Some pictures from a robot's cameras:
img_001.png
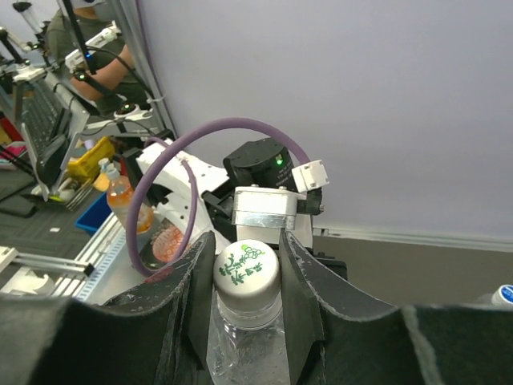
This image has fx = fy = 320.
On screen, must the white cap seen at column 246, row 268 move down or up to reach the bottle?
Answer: down
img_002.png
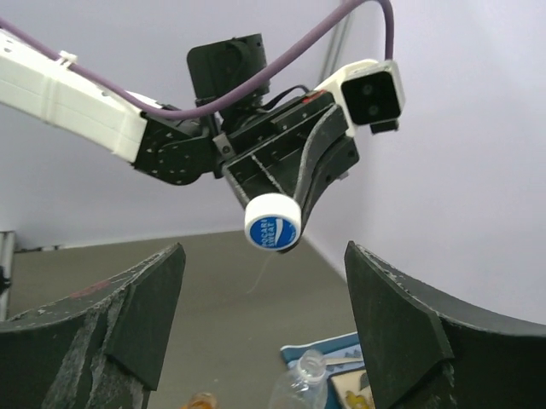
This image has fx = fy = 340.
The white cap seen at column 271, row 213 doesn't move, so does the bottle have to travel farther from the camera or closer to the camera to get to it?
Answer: closer
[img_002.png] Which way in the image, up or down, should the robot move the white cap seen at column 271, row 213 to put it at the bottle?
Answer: down
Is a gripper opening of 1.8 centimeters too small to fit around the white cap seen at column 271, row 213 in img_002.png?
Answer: yes
